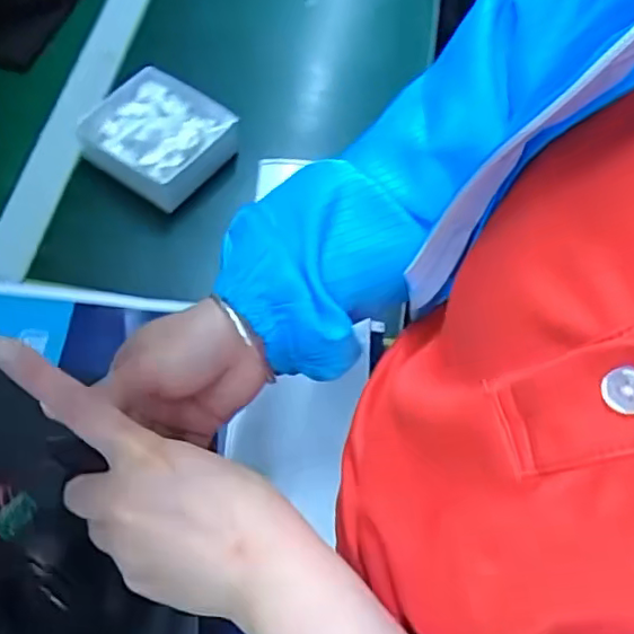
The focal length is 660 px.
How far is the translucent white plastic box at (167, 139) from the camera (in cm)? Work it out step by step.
Edge pixels: (104, 99), (215, 173)
Physical size ≈ 11.0 cm
Size in pixels = √((215 - 104)² + (173 - 99)²) = 133 px
Depth = focal length · physical size / size in pixels = 660 · 11.0 / 133 = 54.6 cm
